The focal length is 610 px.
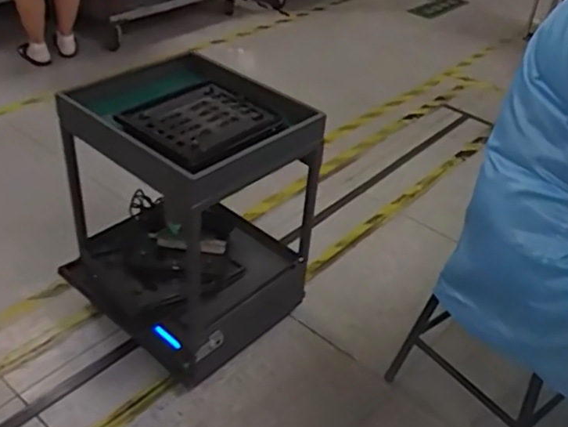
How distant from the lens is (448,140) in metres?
2.435

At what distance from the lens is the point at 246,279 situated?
57.53 inches

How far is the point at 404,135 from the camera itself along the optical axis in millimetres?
2434

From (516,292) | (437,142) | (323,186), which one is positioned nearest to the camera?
(516,292)

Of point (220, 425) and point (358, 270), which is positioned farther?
point (358, 270)

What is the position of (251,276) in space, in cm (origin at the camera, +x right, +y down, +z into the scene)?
(-7.8, 15.2, 147.8)

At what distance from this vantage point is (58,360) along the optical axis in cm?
144.8

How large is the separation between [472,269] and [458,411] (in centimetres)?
42.3

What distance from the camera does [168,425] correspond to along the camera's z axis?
4.310ft

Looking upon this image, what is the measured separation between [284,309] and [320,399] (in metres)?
0.234

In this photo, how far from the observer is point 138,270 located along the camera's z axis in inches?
54.52

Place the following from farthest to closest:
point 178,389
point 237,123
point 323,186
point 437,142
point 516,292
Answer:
point 437,142 > point 323,186 > point 178,389 > point 237,123 > point 516,292

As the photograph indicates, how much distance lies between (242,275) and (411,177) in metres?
0.980

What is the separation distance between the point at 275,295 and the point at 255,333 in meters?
0.108

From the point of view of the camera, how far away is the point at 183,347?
1352mm

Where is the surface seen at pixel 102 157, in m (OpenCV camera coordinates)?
(-0.388, -0.121, 1.310)

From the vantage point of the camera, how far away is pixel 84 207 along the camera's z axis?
1496mm

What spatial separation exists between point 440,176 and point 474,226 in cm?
111.7

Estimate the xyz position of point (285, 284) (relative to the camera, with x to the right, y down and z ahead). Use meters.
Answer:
(0.003, 0.171, 1.480)

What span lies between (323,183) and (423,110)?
2.834ft

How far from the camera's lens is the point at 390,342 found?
5.147 feet

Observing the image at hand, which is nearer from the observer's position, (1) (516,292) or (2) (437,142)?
(1) (516,292)
